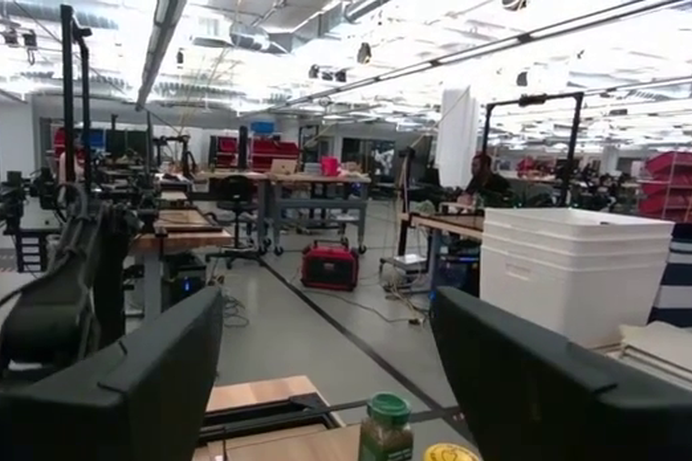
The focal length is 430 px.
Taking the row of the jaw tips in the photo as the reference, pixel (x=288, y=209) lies above it.
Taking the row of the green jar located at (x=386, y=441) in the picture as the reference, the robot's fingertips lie above it.
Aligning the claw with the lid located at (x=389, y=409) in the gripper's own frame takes 3.7 in to the right and 10.5 in down.
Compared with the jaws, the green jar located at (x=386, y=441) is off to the right.
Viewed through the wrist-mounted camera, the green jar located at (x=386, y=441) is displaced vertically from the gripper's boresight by 11.5 in down.
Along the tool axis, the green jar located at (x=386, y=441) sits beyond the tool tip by 9.3 in.
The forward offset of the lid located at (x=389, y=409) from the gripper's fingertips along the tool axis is 10.0 in.
